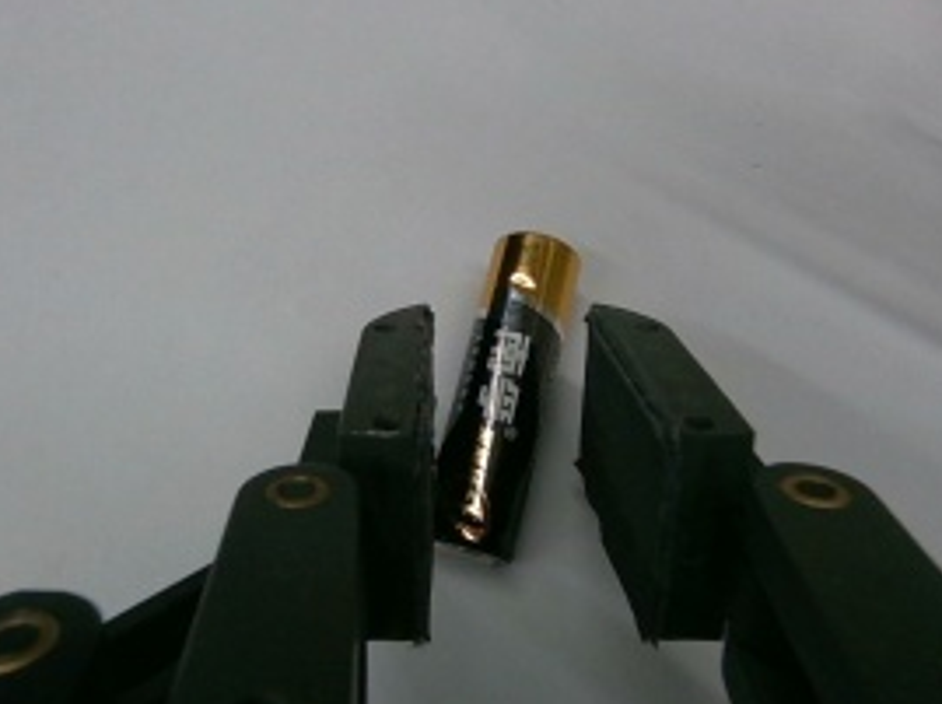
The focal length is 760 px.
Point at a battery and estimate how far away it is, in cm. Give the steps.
Position in the image: (485, 467)
Edges: (465, 548), (540, 235)
Size in pixels = sqrt((540 - 465)**2 + (548 - 235)**2) = 322 px
Real size ~ 5.0 cm
Distance from the camera = focal length * real size / size in pixels = 760 * 5.0 / 322 = 11.8 cm
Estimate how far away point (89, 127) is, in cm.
15.4
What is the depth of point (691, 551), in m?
0.073
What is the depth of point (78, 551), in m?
0.119
